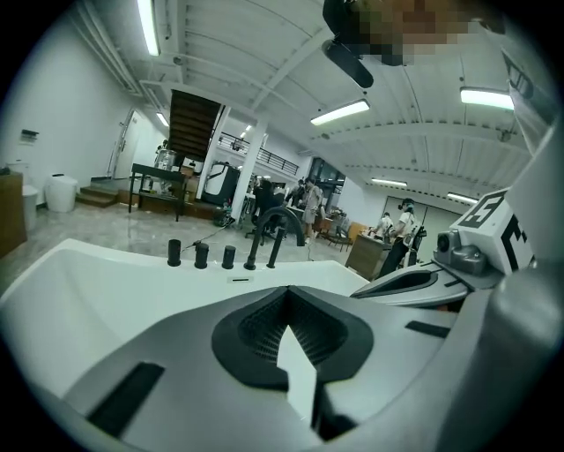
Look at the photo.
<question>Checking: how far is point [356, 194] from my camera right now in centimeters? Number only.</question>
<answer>481</answer>
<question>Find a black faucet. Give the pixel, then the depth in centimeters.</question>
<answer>[257, 239], 52 cm</answer>
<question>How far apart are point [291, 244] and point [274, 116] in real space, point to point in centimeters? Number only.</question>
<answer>309</answer>
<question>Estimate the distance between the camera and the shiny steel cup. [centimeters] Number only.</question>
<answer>Not in the image</answer>
